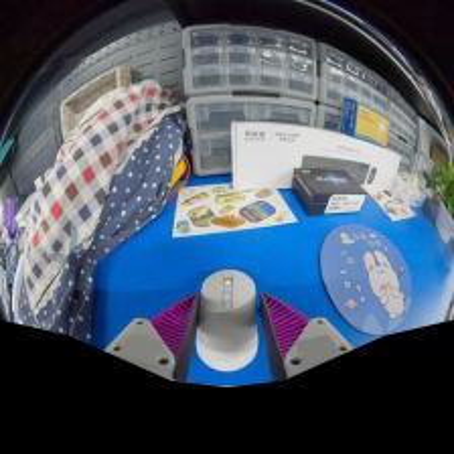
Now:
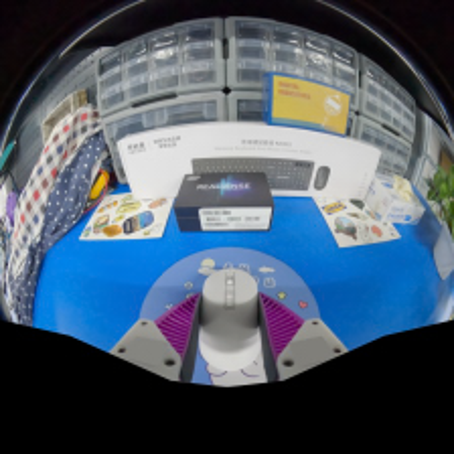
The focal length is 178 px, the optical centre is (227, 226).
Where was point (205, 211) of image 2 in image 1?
[333, 197]
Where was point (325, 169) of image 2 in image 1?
[374, 169]
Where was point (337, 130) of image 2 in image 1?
[382, 143]
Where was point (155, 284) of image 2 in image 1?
[322, 259]
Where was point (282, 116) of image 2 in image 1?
[360, 132]
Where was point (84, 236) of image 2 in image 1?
[180, 231]
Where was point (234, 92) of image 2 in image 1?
[322, 105]
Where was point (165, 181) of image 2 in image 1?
[273, 172]
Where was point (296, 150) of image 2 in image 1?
[363, 156]
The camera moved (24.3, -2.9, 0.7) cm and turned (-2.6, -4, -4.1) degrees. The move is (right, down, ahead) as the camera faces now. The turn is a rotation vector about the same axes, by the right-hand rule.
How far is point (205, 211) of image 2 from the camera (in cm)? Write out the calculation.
Same point in image 1: (333, 197)
Lens distortion: too large to triangulate
Depth by eye ≈ 25.1 cm
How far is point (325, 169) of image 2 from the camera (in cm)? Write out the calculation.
Same point in image 1: (374, 169)
Lens distortion: too large to triangulate
Depth by eye ≈ 28.9 cm
